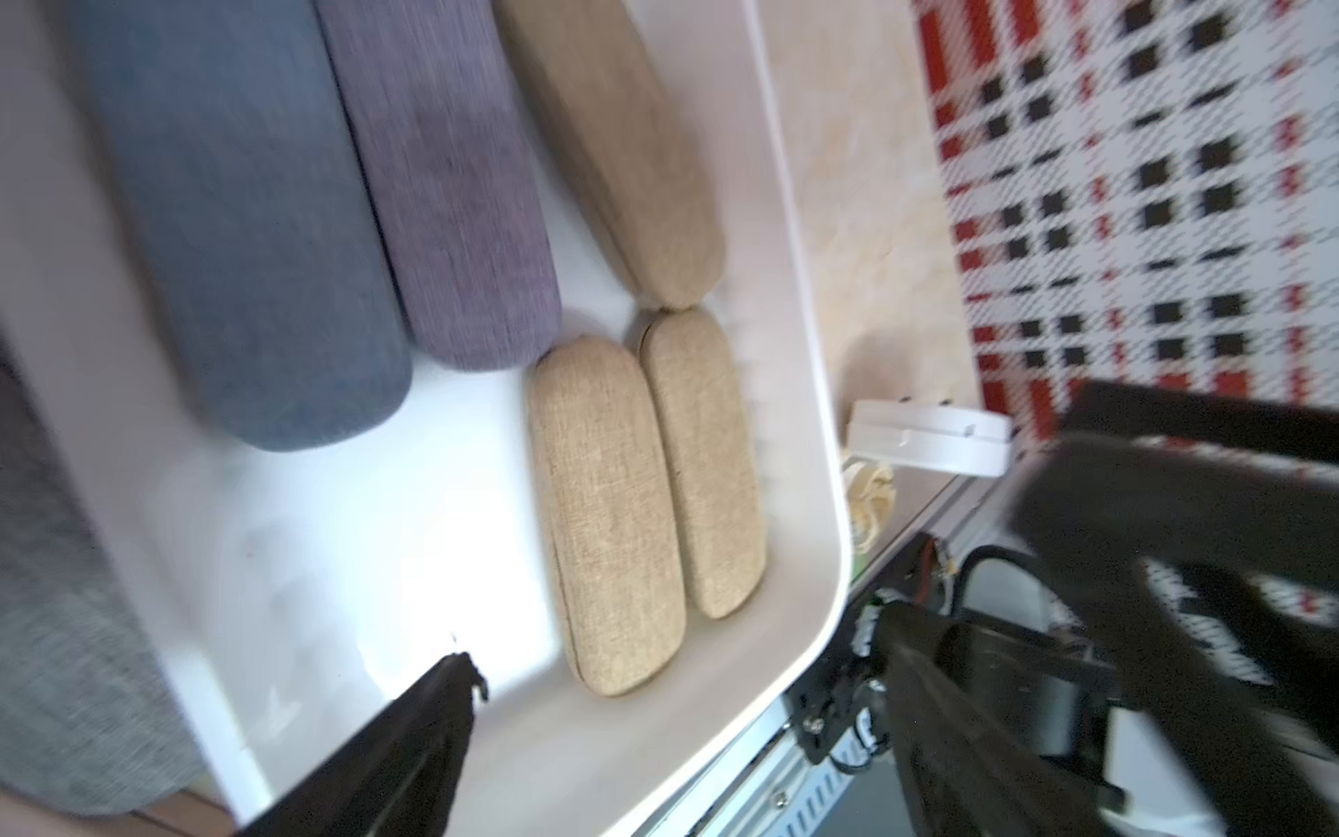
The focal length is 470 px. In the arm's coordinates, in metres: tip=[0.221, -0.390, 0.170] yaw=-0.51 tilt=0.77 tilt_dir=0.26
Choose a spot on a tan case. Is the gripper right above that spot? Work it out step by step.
Tan case: at (602, 480)
Where the gripper would land: (487, 540)
Offset right in the picture ≈ 0.040 m
Offset up in the picture ≈ 0.027 m
Picture right, in the arm's axes = (cos(yaw), sin(yaw)) = (cos(-0.51), sin(-0.51)) = (0.873, -0.488)
Picture up, in the arm's axes = (-sin(yaw), cos(yaw)) = (0.488, 0.873)
Move = offset right * picture right + offset up * picture up = 0.040 * (0.873, -0.488) + 0.027 * (0.488, 0.873) = (0.048, 0.004) m
Goal = tip + move = (0.221, -0.390) + (0.048, 0.004) = (0.269, -0.386) m
Distance to move = sqrt(0.048^2 + 0.004^2) = 0.048 m
Lined up (within 0.02 m)? 0.048 >= 0.02, so no
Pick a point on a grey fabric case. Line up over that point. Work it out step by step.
Grey fabric case: at (420, 65)
Where the gripper would land: (487, 540)
Offset right in the picture ≈ -0.037 m
Offset up in the picture ≈ 0.170 m
Picture right, in the arm's axes = (cos(yaw), sin(yaw)) = (cos(-0.51), sin(-0.51)) = (0.873, -0.488)
Picture up, in the arm's axes = (-sin(yaw), cos(yaw)) = (0.488, 0.873)
Move = offset right * picture right + offset up * picture up = -0.037 * (0.873, -0.488) + 0.170 * (0.488, 0.873) = (0.051, 0.166) m
Goal = tip + move = (0.221, -0.390) + (0.051, 0.166) = (0.272, -0.224) m
Distance to move = sqrt(0.051^2 + 0.166^2) = 0.174 m
Lined up to begin with (within 0.02 m)? 0.174 >= 0.02, so no
